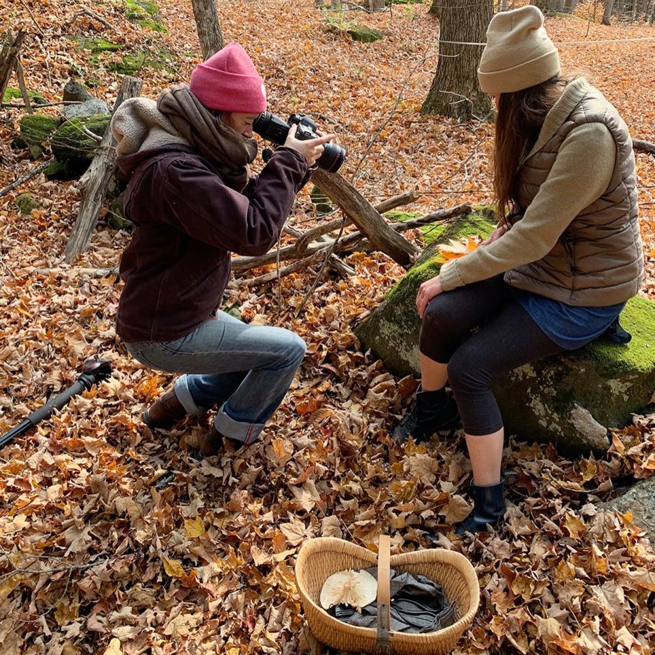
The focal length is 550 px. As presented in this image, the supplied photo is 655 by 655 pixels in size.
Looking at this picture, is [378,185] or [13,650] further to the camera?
[378,185]

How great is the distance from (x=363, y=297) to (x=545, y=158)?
2139 millimetres

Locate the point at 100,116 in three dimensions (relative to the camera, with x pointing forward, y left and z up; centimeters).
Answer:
(706, 294, 273)

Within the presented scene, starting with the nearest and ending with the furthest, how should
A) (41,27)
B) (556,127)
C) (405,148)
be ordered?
(556,127) < (405,148) < (41,27)

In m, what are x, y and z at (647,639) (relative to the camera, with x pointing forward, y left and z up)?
(2.18, -1.28, -1.25)

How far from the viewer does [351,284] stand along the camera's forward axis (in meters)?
4.57

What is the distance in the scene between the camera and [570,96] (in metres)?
2.29

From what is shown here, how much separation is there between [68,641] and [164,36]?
40.8 ft

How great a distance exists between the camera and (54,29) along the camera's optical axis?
10.4 meters

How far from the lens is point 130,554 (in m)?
2.81

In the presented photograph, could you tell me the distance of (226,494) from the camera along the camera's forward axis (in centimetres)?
309

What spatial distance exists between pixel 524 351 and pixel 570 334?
23 cm

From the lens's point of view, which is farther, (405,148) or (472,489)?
(405,148)

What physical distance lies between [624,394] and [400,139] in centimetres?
681

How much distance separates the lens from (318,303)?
451cm

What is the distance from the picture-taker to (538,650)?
222cm

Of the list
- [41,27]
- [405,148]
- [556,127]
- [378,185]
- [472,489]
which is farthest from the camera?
[41,27]

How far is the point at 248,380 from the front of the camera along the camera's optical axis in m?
3.01

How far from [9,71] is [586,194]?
7104 mm

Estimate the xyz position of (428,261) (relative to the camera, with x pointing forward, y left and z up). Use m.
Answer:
(3.59, -0.67, 0.43)

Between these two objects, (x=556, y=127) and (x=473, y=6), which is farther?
(x=473, y=6)

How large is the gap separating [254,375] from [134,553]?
1.10 meters

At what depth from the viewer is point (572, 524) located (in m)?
2.58
